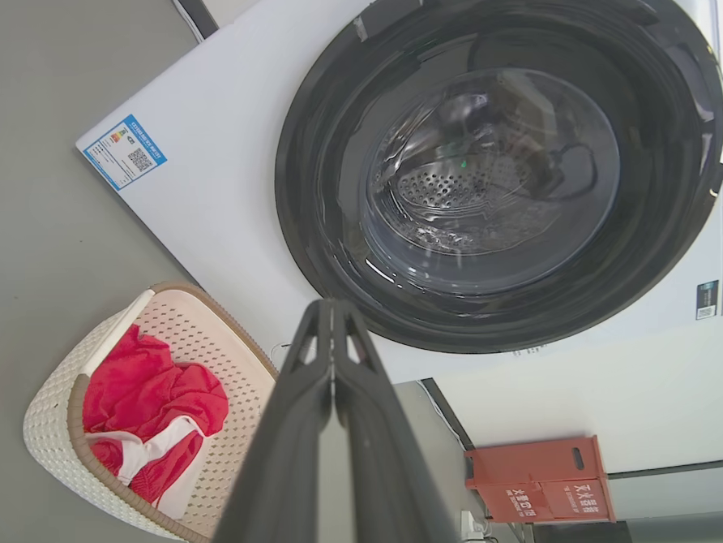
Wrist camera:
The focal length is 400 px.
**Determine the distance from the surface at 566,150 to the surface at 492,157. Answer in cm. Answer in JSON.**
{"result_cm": 8.7}

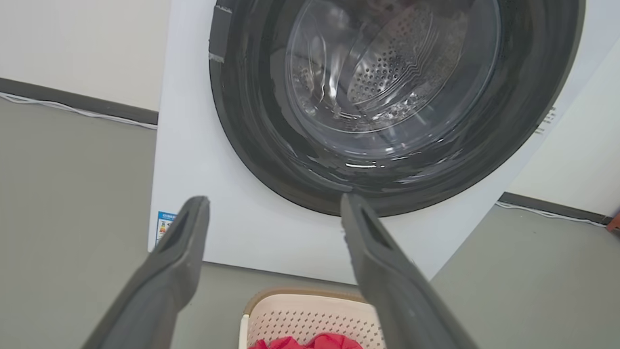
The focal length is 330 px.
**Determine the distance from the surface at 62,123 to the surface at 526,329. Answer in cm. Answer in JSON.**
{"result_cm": 139.3}

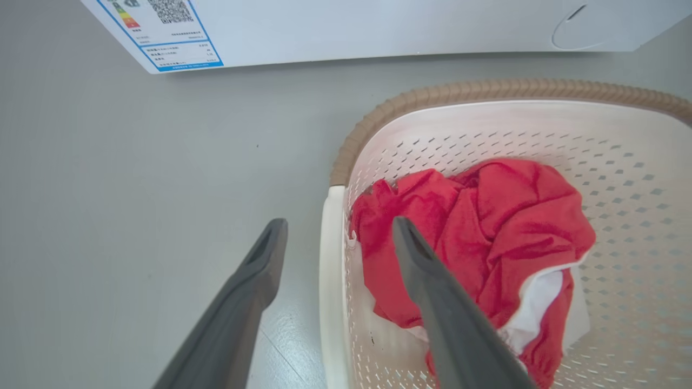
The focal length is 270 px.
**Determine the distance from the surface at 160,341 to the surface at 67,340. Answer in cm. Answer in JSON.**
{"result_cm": 8.1}

